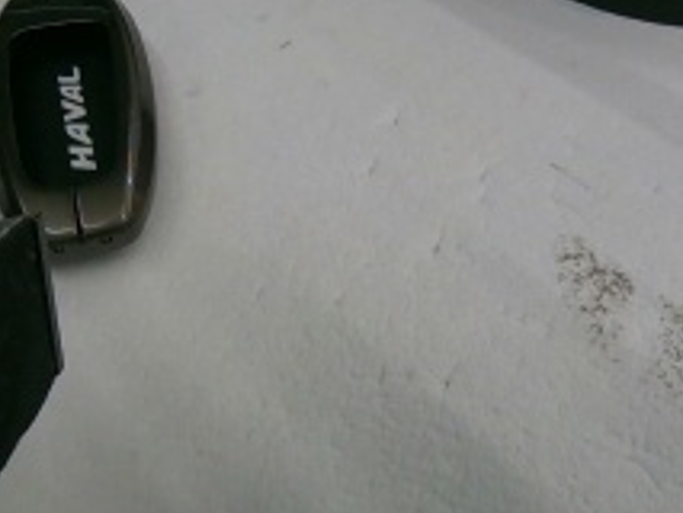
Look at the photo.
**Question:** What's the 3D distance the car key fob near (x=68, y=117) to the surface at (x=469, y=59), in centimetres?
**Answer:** 11.4

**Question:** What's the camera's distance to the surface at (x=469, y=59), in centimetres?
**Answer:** 20.4

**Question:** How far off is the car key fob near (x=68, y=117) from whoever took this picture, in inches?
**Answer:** 6.6

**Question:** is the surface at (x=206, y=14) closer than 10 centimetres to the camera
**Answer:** No.

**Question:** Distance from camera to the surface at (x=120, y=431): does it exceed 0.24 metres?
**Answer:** No.

